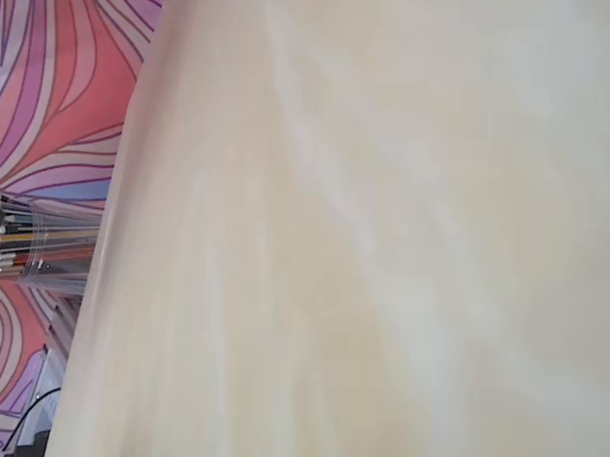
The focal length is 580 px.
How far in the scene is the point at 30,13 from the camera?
63.3cm

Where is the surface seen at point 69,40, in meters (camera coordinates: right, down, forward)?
(-0.291, -0.224, 0.679)

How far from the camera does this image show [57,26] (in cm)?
66.2

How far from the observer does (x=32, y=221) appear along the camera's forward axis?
53.2 centimetres

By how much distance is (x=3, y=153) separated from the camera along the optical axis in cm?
66.0

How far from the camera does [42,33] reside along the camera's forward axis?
2.138 feet

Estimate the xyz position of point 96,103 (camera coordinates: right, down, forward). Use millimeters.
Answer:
(-274, -157, 731)

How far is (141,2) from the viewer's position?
2.412ft

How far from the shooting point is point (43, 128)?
688 millimetres

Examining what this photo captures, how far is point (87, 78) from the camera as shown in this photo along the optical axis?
0.712 meters

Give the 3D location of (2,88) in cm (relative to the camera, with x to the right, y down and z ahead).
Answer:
(-36.3, -16.2, 63.5)

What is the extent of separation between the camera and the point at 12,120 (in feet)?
2.153
